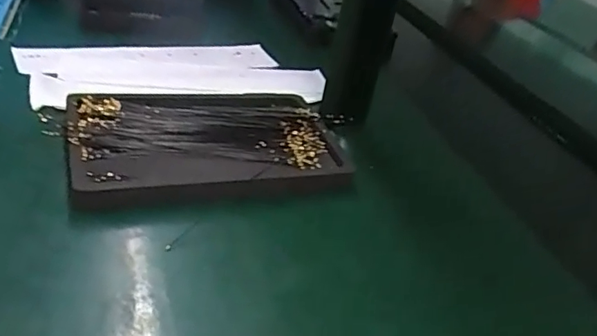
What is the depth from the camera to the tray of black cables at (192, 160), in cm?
49.7
